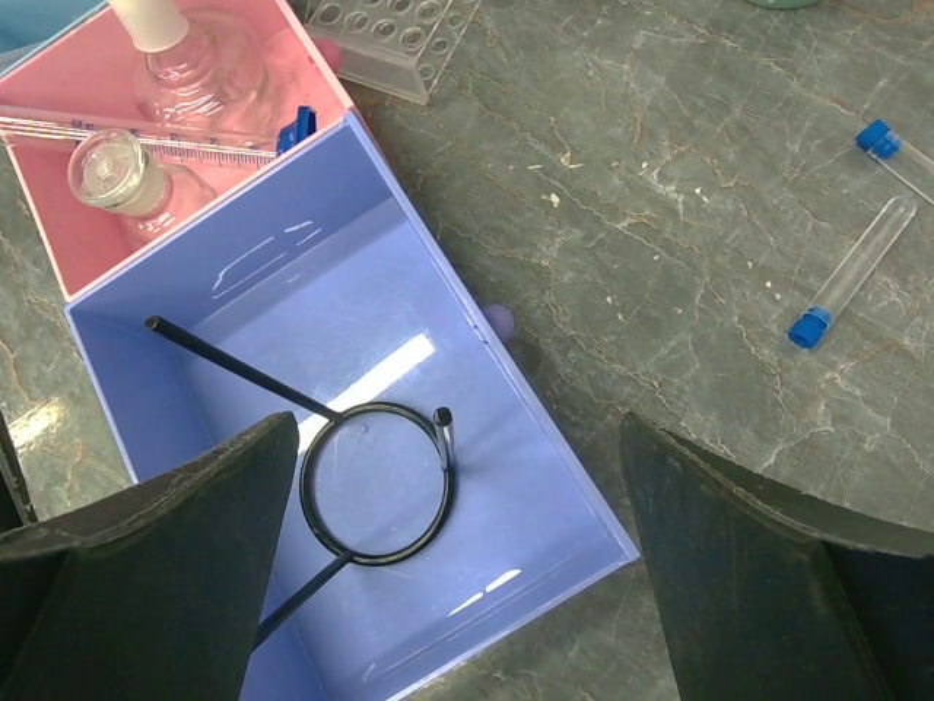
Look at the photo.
[request] When listing objects in order starting from the image's left edge, does the white stopper come before or after the gripper?
[reply] before
[request] Does the left side of the frame lie nearer to the purple bin near (315, 276) than the right side does?
[reply] yes
